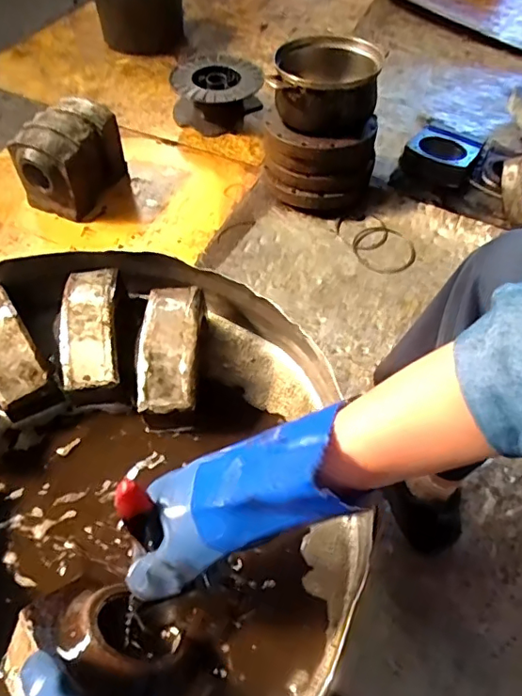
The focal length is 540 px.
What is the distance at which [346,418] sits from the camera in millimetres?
358

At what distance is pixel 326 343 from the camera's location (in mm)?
977

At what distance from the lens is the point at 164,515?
39.1cm

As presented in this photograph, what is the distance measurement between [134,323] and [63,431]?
0.542ft

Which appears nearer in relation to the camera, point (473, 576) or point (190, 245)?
point (473, 576)

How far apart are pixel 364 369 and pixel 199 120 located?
0.765m

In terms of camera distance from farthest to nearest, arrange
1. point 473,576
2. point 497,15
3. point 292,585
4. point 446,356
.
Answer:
1. point 497,15
2. point 473,576
3. point 292,585
4. point 446,356

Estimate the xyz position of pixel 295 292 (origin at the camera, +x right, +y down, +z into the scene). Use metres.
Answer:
(0.069, -0.110, 1.066)

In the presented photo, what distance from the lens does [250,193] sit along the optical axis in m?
1.155

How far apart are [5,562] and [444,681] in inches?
21.56

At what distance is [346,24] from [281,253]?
0.795 meters

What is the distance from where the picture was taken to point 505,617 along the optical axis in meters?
0.729

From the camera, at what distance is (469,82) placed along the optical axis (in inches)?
50.67

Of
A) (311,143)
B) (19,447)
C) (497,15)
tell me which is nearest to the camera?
(19,447)

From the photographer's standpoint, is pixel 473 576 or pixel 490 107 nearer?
pixel 473 576

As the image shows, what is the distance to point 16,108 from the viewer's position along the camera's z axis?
55.69 inches

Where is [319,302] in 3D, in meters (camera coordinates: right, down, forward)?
(0.112, -0.087, 1.037)

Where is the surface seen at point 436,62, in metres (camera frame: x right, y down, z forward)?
(0.424, -0.688, 1.312)

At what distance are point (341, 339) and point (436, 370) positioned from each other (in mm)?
647

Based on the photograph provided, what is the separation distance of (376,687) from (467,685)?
11.5 centimetres

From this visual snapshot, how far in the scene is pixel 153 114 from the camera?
1367 millimetres

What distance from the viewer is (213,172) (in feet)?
4.095

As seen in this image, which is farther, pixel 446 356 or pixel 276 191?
pixel 276 191
